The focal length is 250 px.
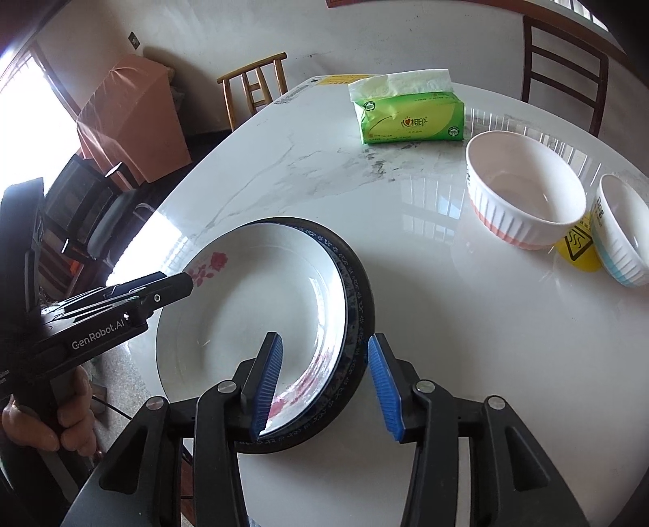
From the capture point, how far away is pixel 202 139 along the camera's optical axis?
1854 mm

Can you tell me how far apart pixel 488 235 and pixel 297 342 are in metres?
0.186

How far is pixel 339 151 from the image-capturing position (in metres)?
0.296

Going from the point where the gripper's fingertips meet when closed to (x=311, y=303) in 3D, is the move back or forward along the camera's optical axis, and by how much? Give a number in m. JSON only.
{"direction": "forward", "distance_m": 0.056}

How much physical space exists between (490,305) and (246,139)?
0.459 metres

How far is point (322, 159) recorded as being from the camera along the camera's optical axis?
0.298 meters

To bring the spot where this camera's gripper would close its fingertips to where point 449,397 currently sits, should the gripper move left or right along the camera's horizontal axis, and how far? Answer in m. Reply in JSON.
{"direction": "right", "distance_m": 0.041}

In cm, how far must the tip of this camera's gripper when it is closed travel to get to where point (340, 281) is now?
4.4

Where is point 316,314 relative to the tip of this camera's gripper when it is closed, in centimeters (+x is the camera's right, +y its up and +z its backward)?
(-0.6, 0.8, -5.0)

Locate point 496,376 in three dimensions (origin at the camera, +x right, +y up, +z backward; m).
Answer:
(0.122, -0.071, -0.134)

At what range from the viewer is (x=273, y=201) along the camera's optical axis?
0.282 metres

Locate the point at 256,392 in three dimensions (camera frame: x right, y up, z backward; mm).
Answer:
(-23, -39, -76)

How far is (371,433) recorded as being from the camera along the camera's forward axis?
144mm

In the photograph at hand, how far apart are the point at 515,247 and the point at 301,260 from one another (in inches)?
7.41

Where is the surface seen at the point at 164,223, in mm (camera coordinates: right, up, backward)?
(-269, 88, -355)

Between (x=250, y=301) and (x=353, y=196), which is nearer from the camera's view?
(x=250, y=301)

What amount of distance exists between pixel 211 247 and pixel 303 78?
1.298 m

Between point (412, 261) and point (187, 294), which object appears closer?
point (187, 294)

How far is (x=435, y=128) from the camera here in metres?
0.238

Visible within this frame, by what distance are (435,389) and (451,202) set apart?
0.646 ft

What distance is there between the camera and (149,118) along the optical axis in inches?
48.12

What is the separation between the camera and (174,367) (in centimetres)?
17.5

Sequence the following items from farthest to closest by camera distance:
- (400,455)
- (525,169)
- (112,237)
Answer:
(112,237), (525,169), (400,455)

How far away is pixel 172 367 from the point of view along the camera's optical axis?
0.173m

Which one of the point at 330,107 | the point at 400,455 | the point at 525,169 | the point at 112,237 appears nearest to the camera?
the point at 400,455

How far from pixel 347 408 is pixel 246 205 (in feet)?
0.835
